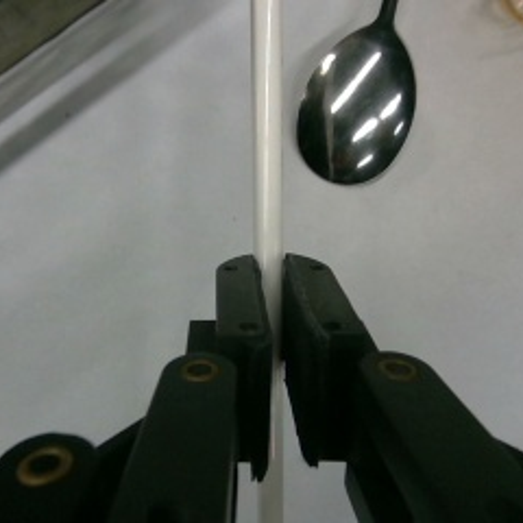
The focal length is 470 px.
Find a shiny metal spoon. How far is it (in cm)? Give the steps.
Pixel: (360, 92)
Edge pixels: (323, 177), (395, 33)
Size in the image = sqrt((395 - 323)^2 + (177 - 33)^2) = 161 px
True size: about 5.3 cm
Distance = focal length * true size / size in the image = 470 * 5.3 / 161 = 15.5 cm
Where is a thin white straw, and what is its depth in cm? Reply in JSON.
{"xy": [264, 110], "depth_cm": 8.9}
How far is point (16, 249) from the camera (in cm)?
14.8
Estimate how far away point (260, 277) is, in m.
0.090
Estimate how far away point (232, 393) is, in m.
0.065
